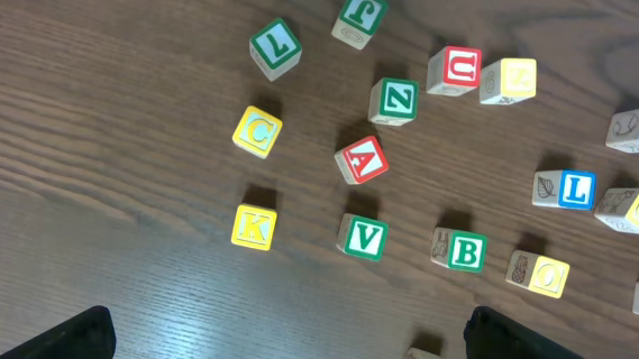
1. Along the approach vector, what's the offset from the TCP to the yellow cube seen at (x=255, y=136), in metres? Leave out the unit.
0.198
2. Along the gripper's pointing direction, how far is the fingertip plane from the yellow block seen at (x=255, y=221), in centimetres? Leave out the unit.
17.1
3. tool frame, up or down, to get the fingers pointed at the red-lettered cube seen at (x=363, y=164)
down
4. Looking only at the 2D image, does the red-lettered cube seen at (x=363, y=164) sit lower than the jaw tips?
no
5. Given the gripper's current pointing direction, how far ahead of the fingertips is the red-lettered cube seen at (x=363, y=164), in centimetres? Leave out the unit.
19.4
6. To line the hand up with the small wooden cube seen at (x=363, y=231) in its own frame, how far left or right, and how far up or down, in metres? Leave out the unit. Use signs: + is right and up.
[0.059, -0.074]
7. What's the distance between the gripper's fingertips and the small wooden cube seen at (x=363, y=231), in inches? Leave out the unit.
7.8
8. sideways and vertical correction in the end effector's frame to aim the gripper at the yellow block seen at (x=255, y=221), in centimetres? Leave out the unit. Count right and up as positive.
[-2.3, -6.4]
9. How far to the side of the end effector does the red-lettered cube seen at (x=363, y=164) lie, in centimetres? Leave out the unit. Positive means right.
5.9
